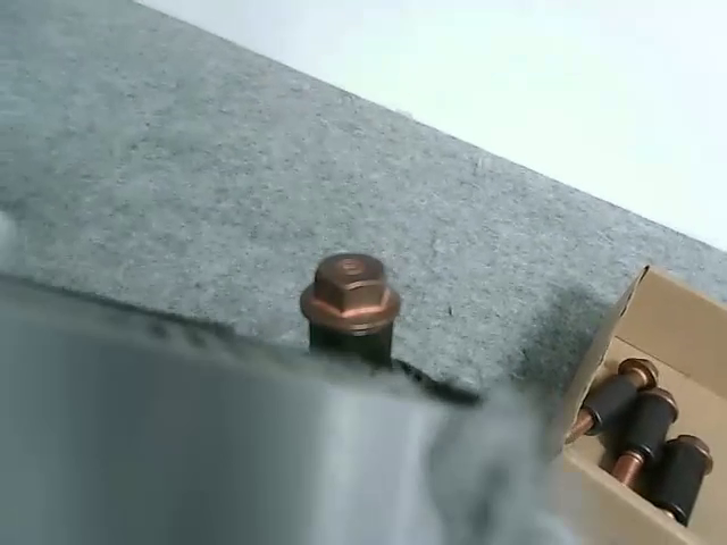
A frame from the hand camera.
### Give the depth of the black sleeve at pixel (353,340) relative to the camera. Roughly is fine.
Along the camera's viewing axis, the black sleeve at pixel (353,340) is 9 centimetres out.

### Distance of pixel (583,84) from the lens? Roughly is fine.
The estimated depth of pixel (583,84) from the camera is 41 centimetres.

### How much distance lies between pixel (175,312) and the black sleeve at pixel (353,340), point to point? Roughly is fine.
Straight-line distance, pixel (175,312) to the black sleeve at pixel (353,340): 18 centimetres.

